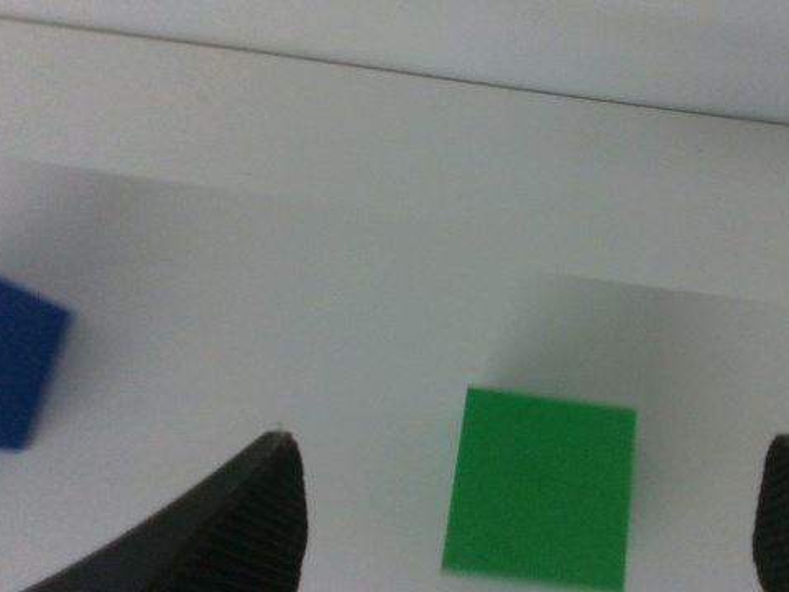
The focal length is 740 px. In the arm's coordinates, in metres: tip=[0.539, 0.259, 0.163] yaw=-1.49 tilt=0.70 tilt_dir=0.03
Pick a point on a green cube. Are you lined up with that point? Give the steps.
Green cube: at (541, 487)
Going straight down, the gripper lands at: (494, 531)
Offset right in the image ≈ 0.014 m
Offset up in the image ≈ 0.012 m
Image right, in the arm's axes = (cos(yaw), sin(yaw)) = (cos(-1.49), sin(-1.49)) = (0.081, -0.997)
Image up, in the arm's axes = (-sin(yaw), cos(yaw)) = (0.997, 0.081)
Move = offset right × image right + offset up × image up = 0.014 × (0.081, -0.997) + 0.012 × (0.997, 0.081) = (0.013, -0.013) m
Target = tip + move = (0.539, 0.259) + (0.013, -0.013) = (0.552, 0.246) m
Length of the move = √(0.013² + (-0.013)²) = 0.018 m
Lined up (within 0.02 m)? 0.018 < 0.02, so yes
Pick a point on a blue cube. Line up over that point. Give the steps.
Blue cube: at (9, 362)
Going straight down, the gripper lands at: (494, 531)
Offset right in the image ≈ -0.154 m
Offset up in the image ≈ 0.052 m
Image right, in the arm's axes = (cos(yaw), sin(yaw)) = (cos(-1.49), sin(-1.49)) = (0.081, -0.997)
Image up, in the arm's axes = (-sin(yaw), cos(yaw)) = (0.997, 0.081)
Move = offset right × image right + offset up × image up = -0.154 × (0.081, -0.997) + 0.052 × (0.997, 0.081) = (0.039, 0.158) m
Target = tip + move = (0.539, 0.259) + (0.039, 0.158) = (0.578, 0.417) m
Length of the move = √(0.039² + 0.158²) = 0.163 m
Lined up to begin with (within 0.02 m)? 0.163 ≥ 0.02, so no
